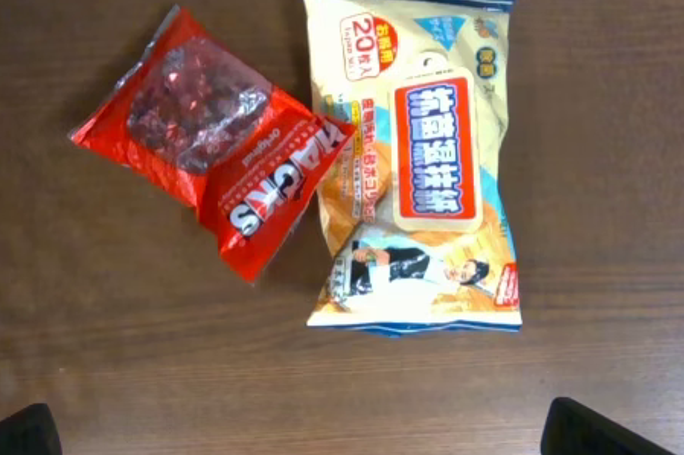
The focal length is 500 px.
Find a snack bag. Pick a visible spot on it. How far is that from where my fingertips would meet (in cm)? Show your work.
Where the fingertips would meet: at (298, 428), depth ≈ 9.5 cm
Snack bag: at (197, 122), depth ≈ 30.0 cm
Forward = object depth - fingertip depth = 30.0 - 9.5 = 20.5 cm
Right of the fingertips ≈ -6.3 cm
Down from the fingertips ≈ -11.3 cm
Distance = sqrt(forward^2 + right^2 + down^2) = sqrt(20.5^2 + (-6.3)^2 + (-11.3)^2) = 24.2 cm
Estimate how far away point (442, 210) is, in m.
0.28
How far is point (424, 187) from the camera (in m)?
0.29
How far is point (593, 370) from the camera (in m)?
0.33
